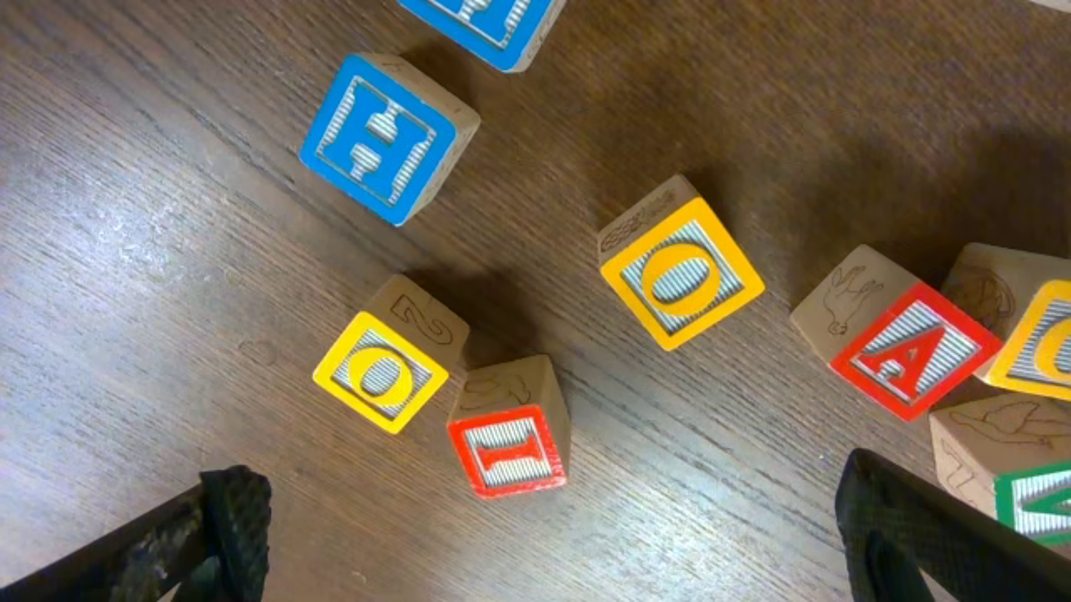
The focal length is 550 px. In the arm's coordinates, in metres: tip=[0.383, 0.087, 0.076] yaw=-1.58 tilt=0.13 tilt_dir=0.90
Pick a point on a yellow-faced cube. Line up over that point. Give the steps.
Yellow-faced cube: pixel (678, 273)
Spot straight below the gripper: (561, 311)
Error right in the picture ≈ 0.030 m
Error up in the picture ≈ 0.023 m
Picture right, in the arm's axes = (cos(yaw), sin(yaw)) = (cos(-1.58), sin(-1.58)) = (-0.009, -1.000)
Picture up, in the arm's axes = (-sin(yaw), cos(yaw)) = (1.000, -0.009)
Move = error right × picture right + error up × picture up = 0.030 × (-0.009, -1.000) + 0.023 × (1.000, -0.009) = (0.023, -0.030) m
New position = tip + move = (0.383, 0.087) + (0.023, -0.030) = (0.406, 0.057) m
Length of the move = √(0.023² + (-0.030)²) = 0.038 m
Lined up to begin with (within 0.02 m)? 0.038 ≥ 0.02, so no
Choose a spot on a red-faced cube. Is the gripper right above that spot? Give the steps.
Red-faced cube: pixel (507, 425)
Spot straight below the gripper: (561, 311)
Error right in the picture ≈ -0.013 m
Error up in the picture ≈ -0.025 m
Picture right, in the arm's axes = (cos(yaw), sin(yaw)) = (cos(-1.58), sin(-1.58)) = (-0.009, -1.000)
Picture up, in the arm's axes = (-sin(yaw), cos(yaw)) = (1.000, -0.009)
Move = error right × picture right + error up × picture up = -0.013 × (-0.009, -1.000) + (-0.025) × (1.000, -0.009) = (-0.025, 0.013) m
New position = tip + move = (0.383, 0.087) + (-0.025, 0.013) = (0.358, 0.100) m
Length of the move = √((-0.025)² + 0.013²) = 0.028 m
Lined up (within 0.02 m)? 0.028 ≥ 0.02, so no
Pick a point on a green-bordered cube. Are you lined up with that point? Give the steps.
Green-bordered cube: pixel (1031, 490)
Spot straight below the gripper: (561, 311)
Error right in the picture ≈ 0.131 m
Error up in the picture ≈ -0.036 m
Picture right, in the arm's axes = (cos(yaw), sin(yaw)) = (cos(-1.58), sin(-1.58)) = (-0.009, -1.000)
Picture up, in the arm's axes = (-sin(yaw), cos(yaw)) = (1.000, -0.009)
Move = error right × picture right + error up × picture up = 0.131 × (-0.009, -1.000) + (-0.036) × (1.000, -0.009) = (-0.037, -0.131) m
New position = tip + move = (0.383, 0.087) + (-0.037, -0.131) = (0.346, -0.044) m
Length of the move = √((-0.037)² + (-0.131)²) = 0.136 m
Lined up (within 0.02 m)? 0.136 ≥ 0.02, so no
